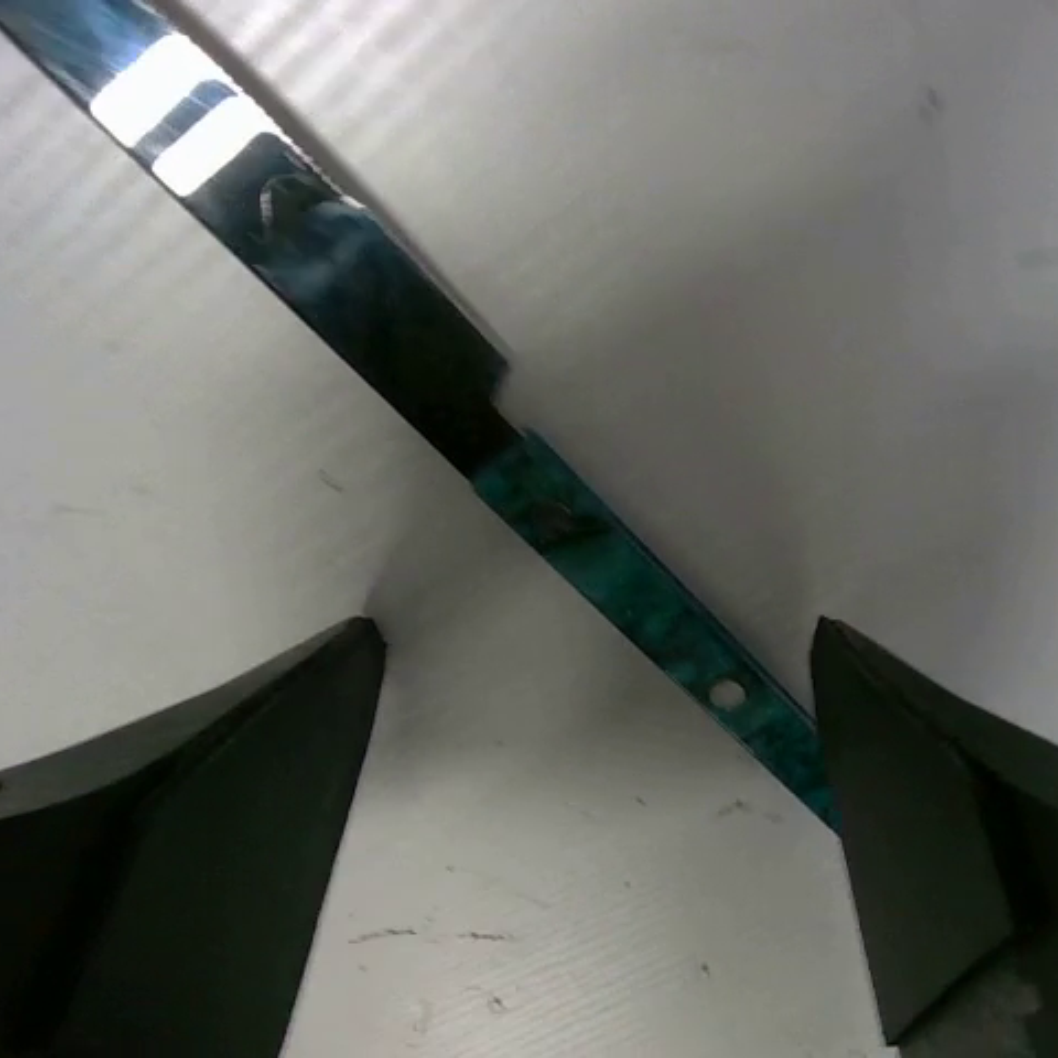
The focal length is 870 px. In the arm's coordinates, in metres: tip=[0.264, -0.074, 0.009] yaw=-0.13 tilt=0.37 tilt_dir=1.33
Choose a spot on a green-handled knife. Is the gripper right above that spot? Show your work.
Green-handled knife: pixel (611, 583)
Where the gripper would land: (594, 628)
Offset right in the image: about 0.003 m
Offset up in the image: about 0.010 m
Image right, in the arm's axes = (cos(yaw), sin(yaw)) = (cos(-0.13), sin(-0.13)) = (0.992, -0.130)
Image up, in the arm's axes = (-sin(yaw), cos(yaw)) = (0.130, 0.992)
Move = offset right * image right + offset up * image up = 0.003 * (0.992, -0.130) + 0.010 * (0.130, 0.992) = (0.004, 0.010) m
Target = tip + move = (0.264, -0.074) + (0.004, 0.010) = (0.268, -0.064) m
Distance to move = sqrt(0.004^2 + 0.010^2) = 0.011 m
Lined up (within 0.02 m)? 0.011 < 0.02, so yes
